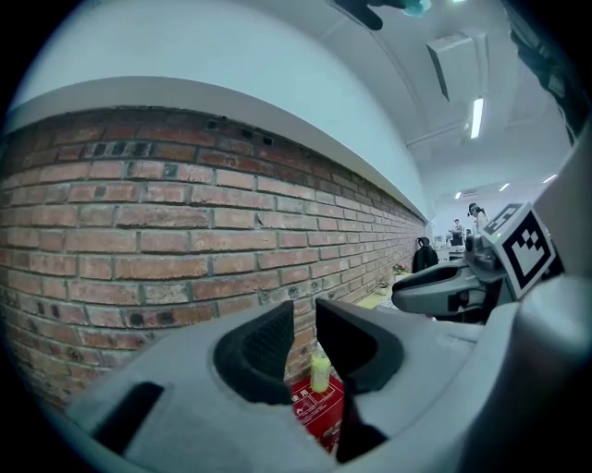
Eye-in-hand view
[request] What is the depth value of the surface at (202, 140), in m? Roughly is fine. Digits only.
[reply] 0.30
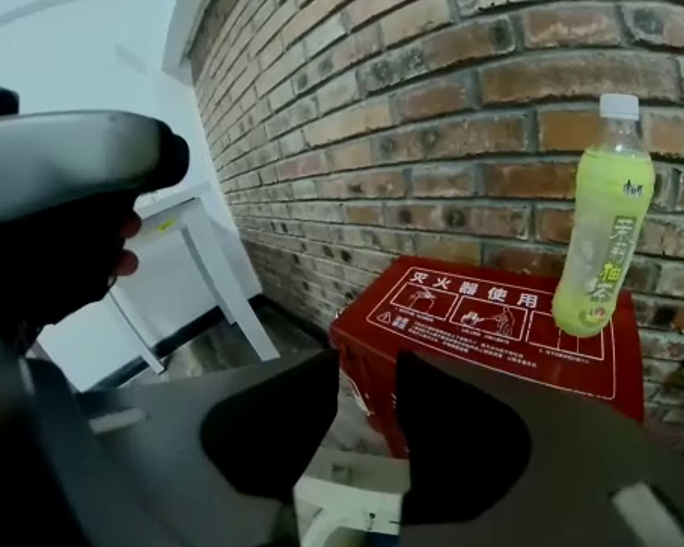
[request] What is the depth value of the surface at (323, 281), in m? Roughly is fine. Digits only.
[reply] 0.72
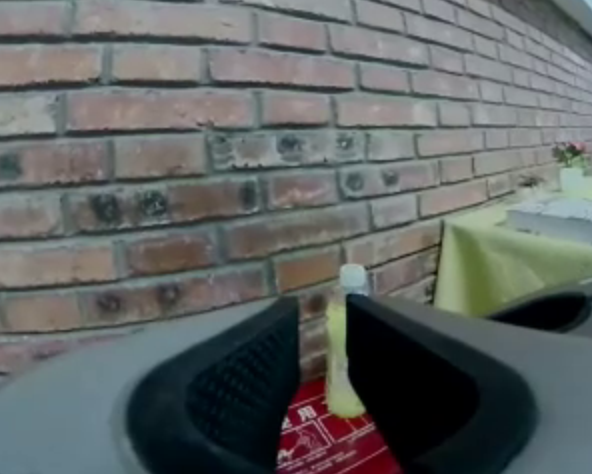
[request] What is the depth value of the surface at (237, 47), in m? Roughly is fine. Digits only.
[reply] 0.34
